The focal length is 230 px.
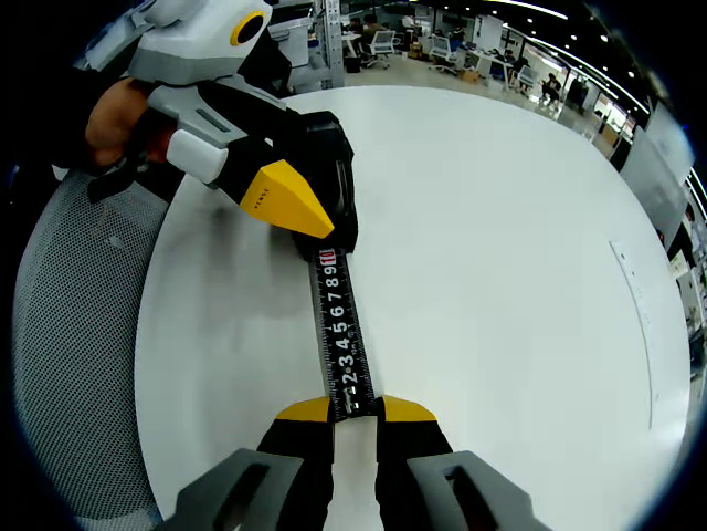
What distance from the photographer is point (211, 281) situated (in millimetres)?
164

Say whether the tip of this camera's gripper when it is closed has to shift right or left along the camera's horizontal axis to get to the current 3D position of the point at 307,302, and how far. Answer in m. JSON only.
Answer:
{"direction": "left", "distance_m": 0.036}

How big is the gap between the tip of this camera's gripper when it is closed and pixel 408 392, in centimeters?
2.9

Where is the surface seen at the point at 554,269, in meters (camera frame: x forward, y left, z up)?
(0.161, -0.186, 0.011)

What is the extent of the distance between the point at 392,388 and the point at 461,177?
0.207 metres

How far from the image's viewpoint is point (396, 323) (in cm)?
14.8

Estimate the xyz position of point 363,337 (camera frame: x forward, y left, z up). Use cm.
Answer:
(14.5, -0.5, -3.6)

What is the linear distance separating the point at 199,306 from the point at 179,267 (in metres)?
0.054

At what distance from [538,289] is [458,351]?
0.096 meters

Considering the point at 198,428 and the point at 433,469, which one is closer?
the point at 433,469

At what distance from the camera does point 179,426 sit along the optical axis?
11.4cm

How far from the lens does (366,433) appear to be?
11.9 centimetres

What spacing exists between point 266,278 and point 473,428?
7.02 inches

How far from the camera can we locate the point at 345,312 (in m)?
0.130

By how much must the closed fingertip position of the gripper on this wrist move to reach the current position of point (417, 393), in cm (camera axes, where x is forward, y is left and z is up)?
(0.3, -3.4, -0.7)

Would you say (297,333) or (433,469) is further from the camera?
(297,333)

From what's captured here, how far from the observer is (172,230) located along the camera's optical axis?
0.193 m

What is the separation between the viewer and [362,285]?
15.9 cm

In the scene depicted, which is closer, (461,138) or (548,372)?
(548,372)

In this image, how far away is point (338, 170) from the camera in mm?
131

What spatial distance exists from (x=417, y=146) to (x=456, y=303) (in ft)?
0.610

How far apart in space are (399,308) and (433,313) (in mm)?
24

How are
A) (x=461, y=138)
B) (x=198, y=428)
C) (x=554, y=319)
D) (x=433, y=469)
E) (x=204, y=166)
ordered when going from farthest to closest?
1. (x=461, y=138)
2. (x=554, y=319)
3. (x=198, y=428)
4. (x=204, y=166)
5. (x=433, y=469)

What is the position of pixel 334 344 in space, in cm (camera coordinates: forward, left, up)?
(12.2, 1.2, -3.4)

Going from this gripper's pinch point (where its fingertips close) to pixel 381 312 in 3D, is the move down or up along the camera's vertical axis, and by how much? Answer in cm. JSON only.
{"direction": "up", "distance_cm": 4.2}

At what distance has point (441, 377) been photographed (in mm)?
132

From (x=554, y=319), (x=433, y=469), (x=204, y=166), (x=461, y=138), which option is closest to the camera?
(x=433, y=469)
